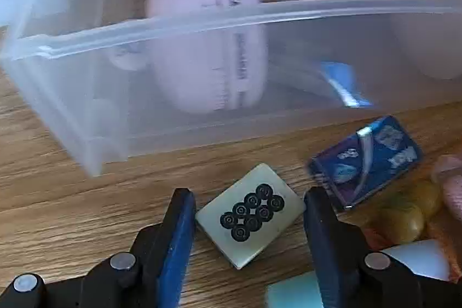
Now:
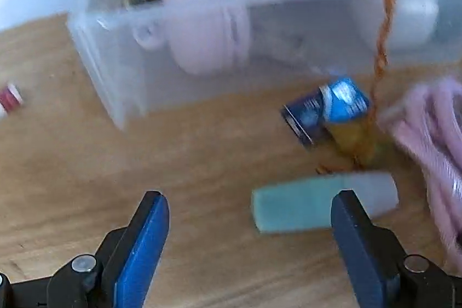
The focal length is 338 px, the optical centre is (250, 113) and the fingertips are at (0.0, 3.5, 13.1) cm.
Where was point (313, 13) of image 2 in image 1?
[349, 32]
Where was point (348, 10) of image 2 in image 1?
[393, 29]
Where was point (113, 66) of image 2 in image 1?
[79, 100]
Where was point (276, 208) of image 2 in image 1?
[294, 299]
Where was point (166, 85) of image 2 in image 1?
[154, 123]
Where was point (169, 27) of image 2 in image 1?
[153, 46]
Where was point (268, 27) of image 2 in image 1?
[290, 48]
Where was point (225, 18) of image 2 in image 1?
[230, 36]
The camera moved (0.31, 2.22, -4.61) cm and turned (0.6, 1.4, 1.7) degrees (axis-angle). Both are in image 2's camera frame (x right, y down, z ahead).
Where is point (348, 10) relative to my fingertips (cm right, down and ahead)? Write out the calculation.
Match in image 1: (393, 29)
Lens distortion: too large to triangulate
Depth ≈ 15.0 cm
Right of the camera ≈ 4.6 cm
Down from the camera ≈ -4.9 cm
Offset = (right, down, depth) − fingertips = (4.6, -4.9, 15.0) − (0.0, 3.5, 13.1) = (4.6, -8.4, 1.9) cm
Between the fingers? no
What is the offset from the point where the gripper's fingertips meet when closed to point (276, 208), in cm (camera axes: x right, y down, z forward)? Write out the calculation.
Match in image 1: (294, 299)
Lens distortion: too large to triangulate
Depth ≈ 14.5 cm
Right of the camera = (x − centre x) × depth ÷ focal length = (276 − 250) × 14.5 ÷ 338 = 1.1 cm
Down from the camera = (y − centre y) × depth ÷ focal length = (208 − 113) × 14.5 ÷ 338 = 4.1 cm
Offset = (right, down, depth) − fingertips = (1.1, 4.1, 14.5) − (0.0, 3.5, 13.1) = (1.1, 0.6, 1.4) cm
Between the fingers? maybe
